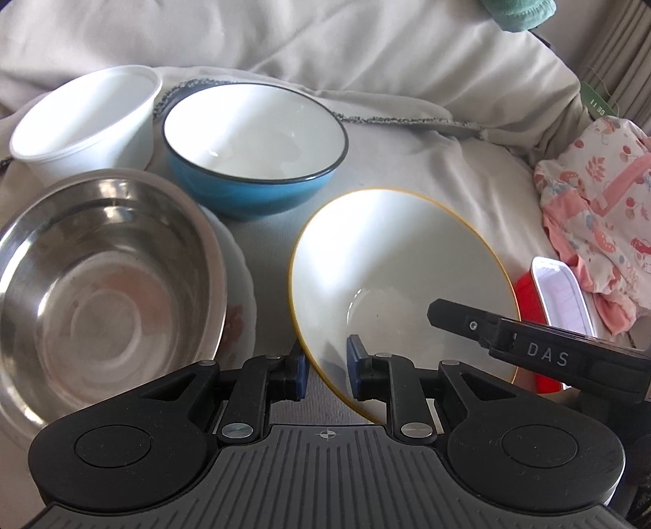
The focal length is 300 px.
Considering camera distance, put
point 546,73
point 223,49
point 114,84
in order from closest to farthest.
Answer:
point 114,84 → point 223,49 → point 546,73

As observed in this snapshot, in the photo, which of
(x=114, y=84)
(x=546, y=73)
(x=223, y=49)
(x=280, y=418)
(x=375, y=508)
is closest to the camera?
(x=375, y=508)

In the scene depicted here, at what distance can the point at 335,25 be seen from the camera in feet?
1.050

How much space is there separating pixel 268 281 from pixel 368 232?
84 mm

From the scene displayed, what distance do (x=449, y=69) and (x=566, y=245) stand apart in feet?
1.151

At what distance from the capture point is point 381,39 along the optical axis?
0.350 metres

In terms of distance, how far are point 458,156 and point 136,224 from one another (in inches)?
15.66

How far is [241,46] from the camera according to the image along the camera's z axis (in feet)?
1.039

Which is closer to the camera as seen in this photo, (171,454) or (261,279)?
(171,454)

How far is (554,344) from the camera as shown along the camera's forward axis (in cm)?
9.6

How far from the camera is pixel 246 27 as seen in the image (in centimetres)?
29.4

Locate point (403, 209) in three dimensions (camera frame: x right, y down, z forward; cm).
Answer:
(4.2, -3.3, 16.3)

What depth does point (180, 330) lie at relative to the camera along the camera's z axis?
16.2cm

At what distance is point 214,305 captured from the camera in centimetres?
13.7

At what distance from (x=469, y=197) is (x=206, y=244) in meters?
0.315

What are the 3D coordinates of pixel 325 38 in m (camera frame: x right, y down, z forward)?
(-0.002, -0.322, 0.334)

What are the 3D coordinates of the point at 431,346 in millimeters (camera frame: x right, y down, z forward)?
(63, 47, 173)

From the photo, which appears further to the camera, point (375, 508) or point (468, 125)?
point (468, 125)

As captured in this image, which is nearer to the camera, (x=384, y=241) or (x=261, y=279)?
(x=384, y=241)

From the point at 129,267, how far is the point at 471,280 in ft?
0.715

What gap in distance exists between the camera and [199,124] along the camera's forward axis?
211 millimetres

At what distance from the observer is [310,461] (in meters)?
0.051

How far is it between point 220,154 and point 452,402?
27.7cm
